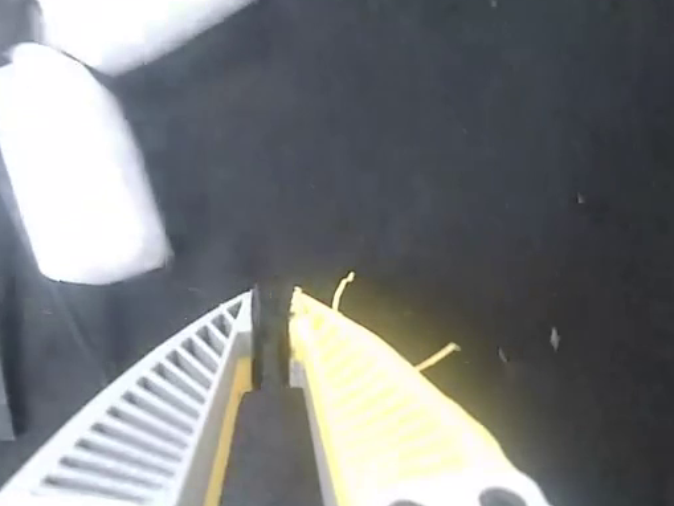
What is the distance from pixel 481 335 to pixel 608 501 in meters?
0.047

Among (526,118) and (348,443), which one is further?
(526,118)

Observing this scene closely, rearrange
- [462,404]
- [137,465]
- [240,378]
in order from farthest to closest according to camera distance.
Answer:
1. [462,404]
2. [240,378]
3. [137,465]

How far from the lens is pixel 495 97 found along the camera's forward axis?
15.9 cm

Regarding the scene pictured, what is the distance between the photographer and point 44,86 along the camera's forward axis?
5.05 inches

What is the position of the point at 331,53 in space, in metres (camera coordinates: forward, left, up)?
(0.162, 0.001, 0.054)

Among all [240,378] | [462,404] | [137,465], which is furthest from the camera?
[462,404]

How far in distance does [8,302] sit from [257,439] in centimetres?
7.4

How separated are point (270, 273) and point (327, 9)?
7.4 cm

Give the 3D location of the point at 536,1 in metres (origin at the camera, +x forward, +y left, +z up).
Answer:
(0.162, -0.054, 0.068)

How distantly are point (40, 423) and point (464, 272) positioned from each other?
0.114m

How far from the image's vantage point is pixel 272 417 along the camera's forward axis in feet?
0.497

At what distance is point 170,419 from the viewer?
91mm

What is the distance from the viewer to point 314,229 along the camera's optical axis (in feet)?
0.513

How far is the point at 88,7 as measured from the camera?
0.145 metres

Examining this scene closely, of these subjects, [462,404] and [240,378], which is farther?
[462,404]

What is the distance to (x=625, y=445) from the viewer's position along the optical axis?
0.148 metres

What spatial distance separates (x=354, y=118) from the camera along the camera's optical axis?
0.160 meters

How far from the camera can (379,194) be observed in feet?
0.516

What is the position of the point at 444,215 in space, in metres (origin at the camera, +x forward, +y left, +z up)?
(0.156, -0.028, 0.010)

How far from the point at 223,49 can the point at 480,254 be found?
3.49 inches

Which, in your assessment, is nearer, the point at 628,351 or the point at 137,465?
the point at 137,465
